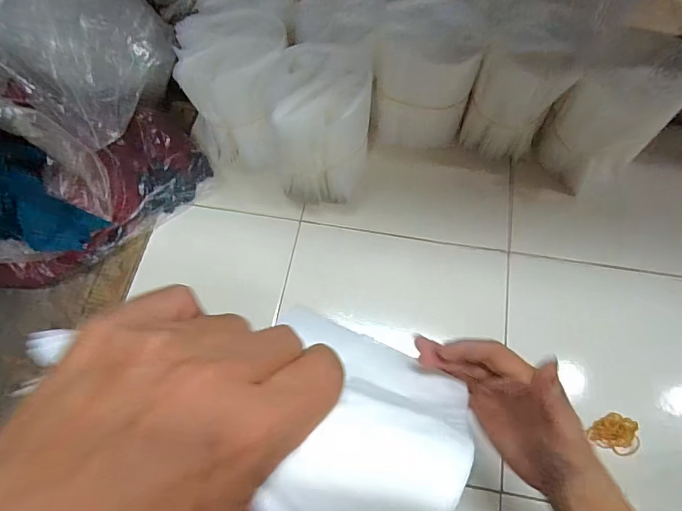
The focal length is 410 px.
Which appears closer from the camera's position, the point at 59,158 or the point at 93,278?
the point at 59,158

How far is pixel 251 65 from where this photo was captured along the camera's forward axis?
504 mm

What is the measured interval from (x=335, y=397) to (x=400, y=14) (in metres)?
0.544

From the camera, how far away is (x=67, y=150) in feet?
1.653

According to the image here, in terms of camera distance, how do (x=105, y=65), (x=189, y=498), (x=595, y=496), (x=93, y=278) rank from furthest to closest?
(x=93, y=278), (x=105, y=65), (x=595, y=496), (x=189, y=498)

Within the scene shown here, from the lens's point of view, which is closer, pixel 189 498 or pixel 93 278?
pixel 189 498

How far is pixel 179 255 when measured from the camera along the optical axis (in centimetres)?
60.5

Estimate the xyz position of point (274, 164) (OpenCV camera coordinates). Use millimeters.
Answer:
(-96, -131, 599)

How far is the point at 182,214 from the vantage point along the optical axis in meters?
0.617

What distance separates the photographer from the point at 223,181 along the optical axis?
0.639 m

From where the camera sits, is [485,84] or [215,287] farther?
[215,287]

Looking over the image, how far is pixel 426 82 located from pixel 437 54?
0.039 metres

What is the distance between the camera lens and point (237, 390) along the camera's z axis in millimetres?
130

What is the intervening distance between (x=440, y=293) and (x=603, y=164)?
290 mm

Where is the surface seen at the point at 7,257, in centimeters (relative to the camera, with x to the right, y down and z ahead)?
(-43.3, 0.3, 53.9)

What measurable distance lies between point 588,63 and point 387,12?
0.257 metres

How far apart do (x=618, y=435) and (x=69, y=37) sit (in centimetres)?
79.3

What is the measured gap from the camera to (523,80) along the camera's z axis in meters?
0.523

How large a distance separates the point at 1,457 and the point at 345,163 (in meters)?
0.503

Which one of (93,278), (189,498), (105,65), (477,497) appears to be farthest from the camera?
(93,278)

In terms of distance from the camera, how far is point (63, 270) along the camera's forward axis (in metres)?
0.561

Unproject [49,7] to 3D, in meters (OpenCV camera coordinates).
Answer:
(-0.331, -0.283, 0.471)

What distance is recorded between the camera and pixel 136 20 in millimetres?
511
